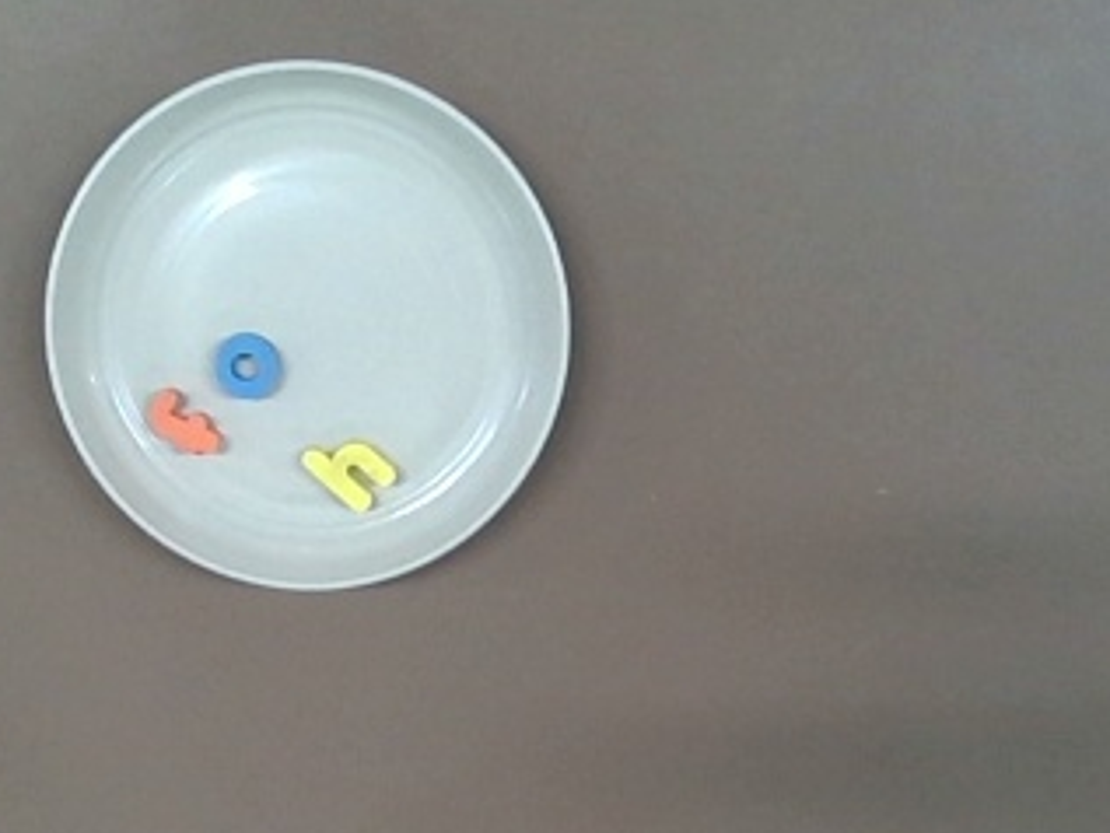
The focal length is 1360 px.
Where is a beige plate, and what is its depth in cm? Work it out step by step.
Pixel: (330, 176)
Endpoints: (309, 61), (309, 589)
Apparent size = 589 - 61 = 528 px
Real size ≈ 19.9 cm
Depth = focal length · real size / apparent size = 1360 · 19.9 / 528 = 51.3 cm
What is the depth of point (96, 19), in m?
0.504
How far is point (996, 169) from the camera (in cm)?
51.4
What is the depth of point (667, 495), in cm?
55.0
